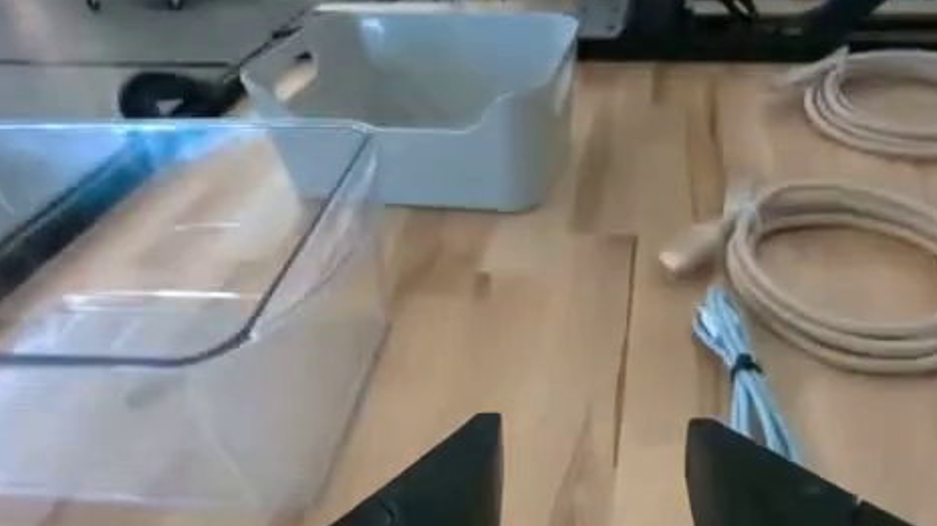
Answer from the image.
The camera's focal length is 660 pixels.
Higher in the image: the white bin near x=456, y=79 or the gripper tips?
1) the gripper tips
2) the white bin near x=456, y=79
2)
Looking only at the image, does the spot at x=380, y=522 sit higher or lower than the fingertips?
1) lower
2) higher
1)
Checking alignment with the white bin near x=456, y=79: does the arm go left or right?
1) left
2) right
1)
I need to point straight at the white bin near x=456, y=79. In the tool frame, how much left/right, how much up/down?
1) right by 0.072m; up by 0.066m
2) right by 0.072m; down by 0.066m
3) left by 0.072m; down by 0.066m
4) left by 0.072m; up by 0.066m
4)
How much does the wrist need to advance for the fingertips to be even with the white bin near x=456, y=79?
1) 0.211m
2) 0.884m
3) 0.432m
3)
